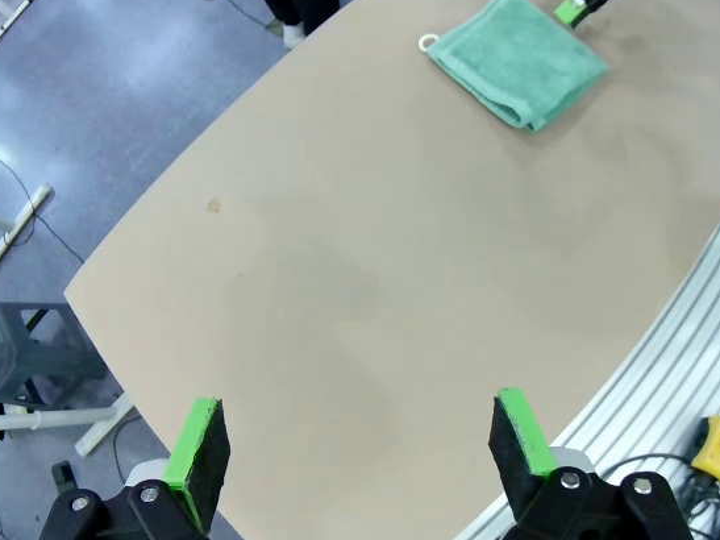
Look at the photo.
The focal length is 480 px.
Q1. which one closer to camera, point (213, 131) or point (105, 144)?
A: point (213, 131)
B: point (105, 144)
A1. A

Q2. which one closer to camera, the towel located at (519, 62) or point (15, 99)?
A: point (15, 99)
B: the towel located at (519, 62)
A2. B

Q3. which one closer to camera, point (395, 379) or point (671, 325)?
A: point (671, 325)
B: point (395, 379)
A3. B

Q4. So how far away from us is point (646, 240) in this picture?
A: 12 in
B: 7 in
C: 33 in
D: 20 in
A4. D

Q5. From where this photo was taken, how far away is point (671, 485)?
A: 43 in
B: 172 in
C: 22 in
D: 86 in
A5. C

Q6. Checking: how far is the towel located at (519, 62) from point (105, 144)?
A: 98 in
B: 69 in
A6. B

